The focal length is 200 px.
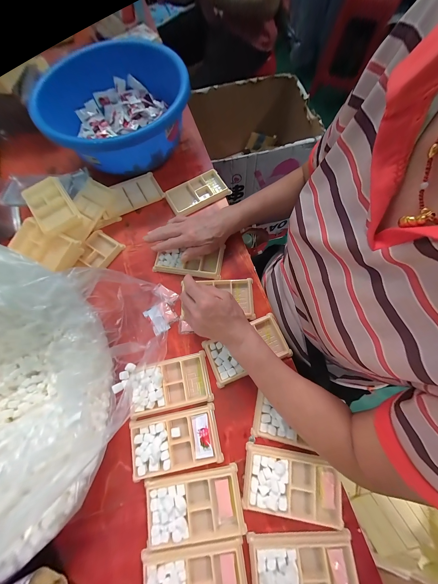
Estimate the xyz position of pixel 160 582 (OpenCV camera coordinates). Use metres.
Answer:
(-0.075, 0.377, 0.256)

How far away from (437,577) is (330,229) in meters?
1.175

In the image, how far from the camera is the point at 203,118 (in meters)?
0.739

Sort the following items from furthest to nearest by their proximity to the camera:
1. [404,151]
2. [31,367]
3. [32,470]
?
1. [31,367]
2. [32,470]
3. [404,151]

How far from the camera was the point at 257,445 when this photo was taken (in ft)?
0.998

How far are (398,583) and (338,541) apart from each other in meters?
0.792

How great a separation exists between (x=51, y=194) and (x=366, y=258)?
562mm

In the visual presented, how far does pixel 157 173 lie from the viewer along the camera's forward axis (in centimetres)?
46.2

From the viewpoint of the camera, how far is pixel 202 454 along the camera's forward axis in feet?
0.978

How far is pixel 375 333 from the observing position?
181mm

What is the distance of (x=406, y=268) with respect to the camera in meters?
0.159

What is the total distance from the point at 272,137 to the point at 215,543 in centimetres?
126.5

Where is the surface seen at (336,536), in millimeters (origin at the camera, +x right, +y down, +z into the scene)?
(158, 329, 265)

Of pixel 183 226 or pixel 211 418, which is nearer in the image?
pixel 211 418

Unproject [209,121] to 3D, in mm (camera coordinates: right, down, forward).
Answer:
(-37, -657, 760)

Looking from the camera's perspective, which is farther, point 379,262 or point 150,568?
point 150,568

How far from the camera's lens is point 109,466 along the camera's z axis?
12.02 inches

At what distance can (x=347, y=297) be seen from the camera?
8.12 inches

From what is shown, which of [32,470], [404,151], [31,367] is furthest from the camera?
[31,367]

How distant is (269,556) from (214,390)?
211 millimetres

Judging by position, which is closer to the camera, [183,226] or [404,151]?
[404,151]

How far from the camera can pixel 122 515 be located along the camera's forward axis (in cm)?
28.7

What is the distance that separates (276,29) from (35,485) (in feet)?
5.013
